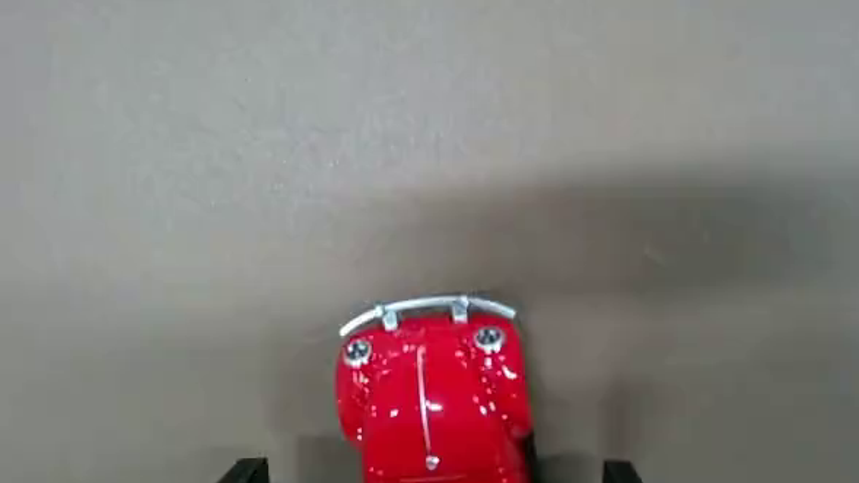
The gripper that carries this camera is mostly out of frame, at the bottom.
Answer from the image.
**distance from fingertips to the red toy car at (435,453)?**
3.7 cm.

